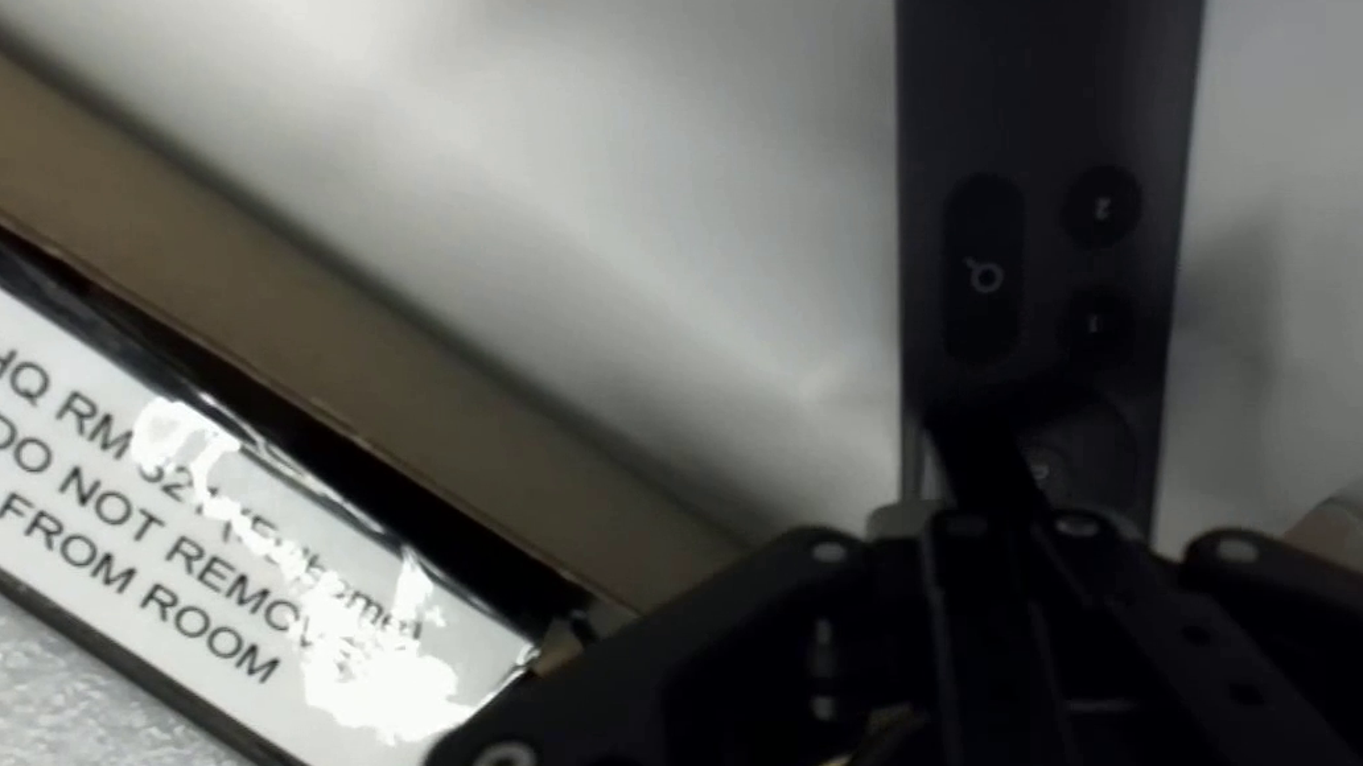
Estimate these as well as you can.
- Width across the small dark round button located at <1102, 202>, please. Measure in cm.
- 1.2 cm
- Estimate depth: the small dark round button located at <1102, 202>. Measure in cm.
- 15.3 cm
